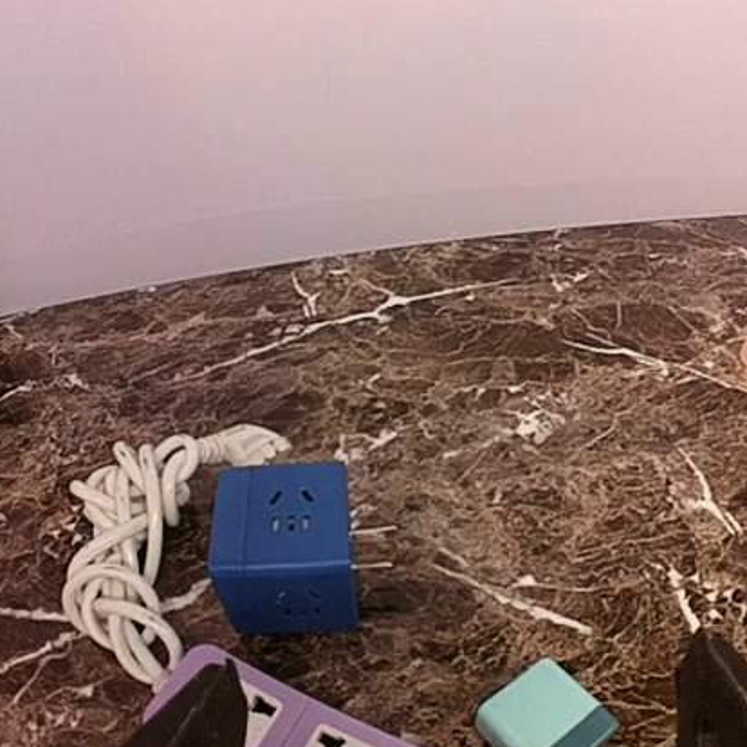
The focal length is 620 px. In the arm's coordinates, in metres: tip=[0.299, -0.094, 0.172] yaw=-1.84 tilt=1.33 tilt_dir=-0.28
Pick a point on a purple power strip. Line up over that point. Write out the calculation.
Purple power strip: pixel (287, 720)
Where the gripper would land: below the picture
Offset right in the picture ~ -0.050 m
Offset up in the picture ~ 0.040 m
Picture right, in the arm's axes = (cos(yaw), sin(yaw)) = (cos(-1.84), sin(-1.84)) = (-0.266, -0.964)
Picture up, in the arm's axes = (-sin(yaw), cos(yaw)) = (0.964, -0.266)
Move = offset right * picture right + offset up * picture up = -0.050 * (-0.266, -0.964) + 0.040 * (0.964, -0.266) = (0.052, 0.038) m
New position = tip + move = (0.299, -0.094) + (0.052, 0.038) = (0.351, -0.056) m
Distance to move = sqrt(0.052**2 + 0.038**2) = 0.064 m
Lined up already (within 0.02 m)? 0.064 >= 0.02, so no
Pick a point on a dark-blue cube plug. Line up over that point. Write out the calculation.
Dark-blue cube plug: pixel (280, 527)
Where the gripper would land: below the picture
Offset right in the picture ~ -0.058 m
Offset up in the picture ~ 0.113 m
Picture right, in the arm's axes = (cos(yaw), sin(yaw)) = (cos(-1.84), sin(-1.84)) = (-0.266, -0.964)
Picture up, in the arm's axes = (-sin(yaw), cos(yaw)) = (0.964, -0.266)
Move = offset right * picture right + offset up * picture up = -0.058 * (-0.266, -0.964) + 0.113 * (0.964, -0.266) = (0.124, 0.026) m
New position = tip + move = (0.299, -0.094) + (0.124, 0.026) = (0.423, -0.068) m
Distance to move = sqrt(0.124**2 + 0.026**2) = 0.127 m
Lined up already (within 0.02 m)? 0.127 >= 0.02, so no
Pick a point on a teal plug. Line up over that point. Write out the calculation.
Teal plug: pixel (545, 724)
Where the gripper would land: below the picture
Offset right in the picture ~ 0.049 m
Offset up in the picture ~ 0.040 m
Picture right, in the arm's axes = (cos(yaw), sin(yaw)) = (cos(-1.84), sin(-1.84)) = (-0.266, -0.964)
Picture up, in the arm's axes = (-sin(yaw), cos(yaw)) = (0.964, -0.266)
Move = offset right * picture right + offset up * picture up = 0.049 * (-0.266, -0.964) + 0.040 * (0.964, -0.266) = (0.026, -0.058) m
New position = tip + move = (0.299, -0.094) + (0.026, -0.058) = (0.325, -0.152) m
Distance to move = sqrt(0.026**2 + (-0.058)**2) = 0.064 m
Lined up already (within 0.02 m)? 0.064 >= 0.02, so no
